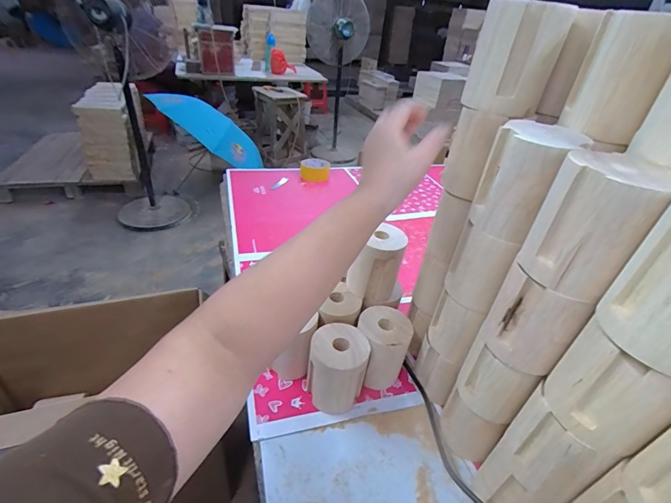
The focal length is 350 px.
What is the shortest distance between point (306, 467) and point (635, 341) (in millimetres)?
373

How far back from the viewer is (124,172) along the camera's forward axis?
246.7cm

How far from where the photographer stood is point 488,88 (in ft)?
1.203

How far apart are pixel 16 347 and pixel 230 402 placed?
83.7 centimetres

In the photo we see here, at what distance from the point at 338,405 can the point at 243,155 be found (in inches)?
88.56

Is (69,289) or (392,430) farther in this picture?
(69,289)

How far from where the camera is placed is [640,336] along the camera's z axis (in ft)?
0.761

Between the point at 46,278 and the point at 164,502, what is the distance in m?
2.023

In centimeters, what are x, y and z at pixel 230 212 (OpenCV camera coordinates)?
(-28.7, -10.5, 95.6)

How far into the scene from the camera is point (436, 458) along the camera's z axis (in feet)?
1.511

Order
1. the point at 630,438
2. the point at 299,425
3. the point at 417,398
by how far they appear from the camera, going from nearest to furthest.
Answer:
the point at 630,438
the point at 299,425
the point at 417,398

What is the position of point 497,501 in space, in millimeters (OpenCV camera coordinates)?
(183, 282, 396)

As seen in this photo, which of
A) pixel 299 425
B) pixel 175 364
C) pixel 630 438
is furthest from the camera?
pixel 299 425

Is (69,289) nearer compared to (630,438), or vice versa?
(630,438)

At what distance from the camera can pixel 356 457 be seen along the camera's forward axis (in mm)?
451

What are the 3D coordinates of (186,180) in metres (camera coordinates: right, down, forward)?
(-1.132, -0.538, 2.665)

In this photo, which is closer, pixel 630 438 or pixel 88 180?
pixel 630 438

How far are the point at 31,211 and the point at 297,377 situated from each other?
2366 millimetres

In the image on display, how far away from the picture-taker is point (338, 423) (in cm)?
48.4

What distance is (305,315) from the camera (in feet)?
0.968

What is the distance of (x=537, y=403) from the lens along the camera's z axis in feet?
1.075

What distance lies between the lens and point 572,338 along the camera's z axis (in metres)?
0.305

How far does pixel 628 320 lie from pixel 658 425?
8.5 centimetres
